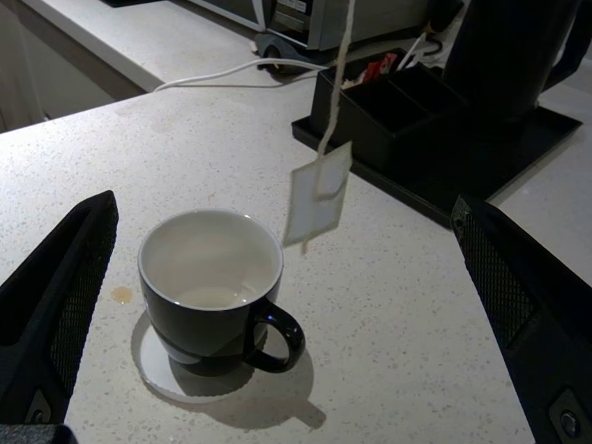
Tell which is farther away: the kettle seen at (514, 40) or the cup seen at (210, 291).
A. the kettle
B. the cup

A

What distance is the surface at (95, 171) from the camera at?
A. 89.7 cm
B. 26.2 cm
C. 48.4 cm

C

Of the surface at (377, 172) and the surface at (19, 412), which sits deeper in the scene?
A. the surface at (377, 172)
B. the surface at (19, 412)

A

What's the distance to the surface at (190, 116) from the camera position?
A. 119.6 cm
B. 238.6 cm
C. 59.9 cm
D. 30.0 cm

C

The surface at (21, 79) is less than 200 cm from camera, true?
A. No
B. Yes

B

